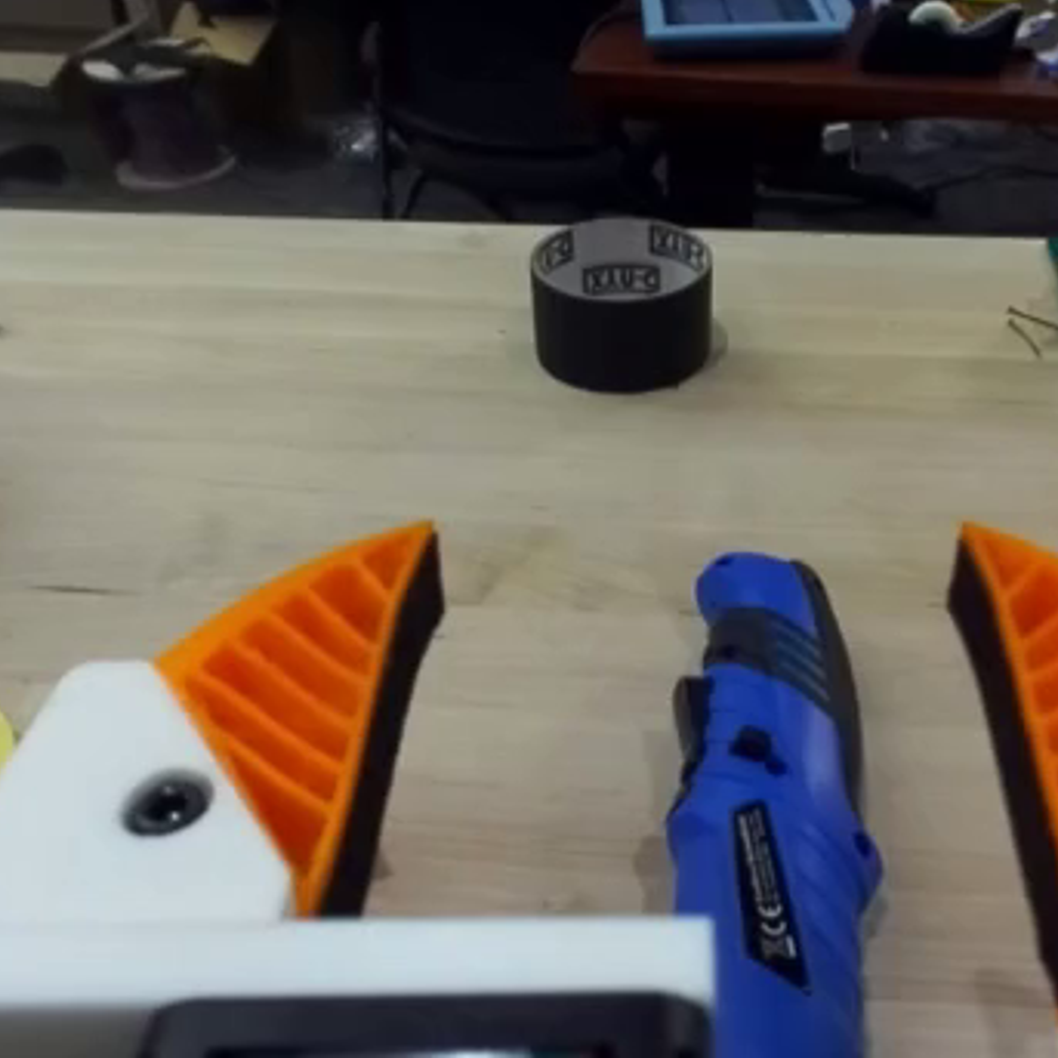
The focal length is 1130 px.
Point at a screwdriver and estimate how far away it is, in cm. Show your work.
Position in the image: (766, 818)
Opposite edges: (670, 805), (862, 805)
Size in pixels = 862 − 670 = 192 px
Physical size ≈ 5.1 cm
Distance = focal length × physical size / size in pixels = 1130 × 5.1 / 192 = 30.0 cm
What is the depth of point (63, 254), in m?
0.624
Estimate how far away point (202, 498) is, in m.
0.454
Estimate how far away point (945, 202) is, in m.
2.735
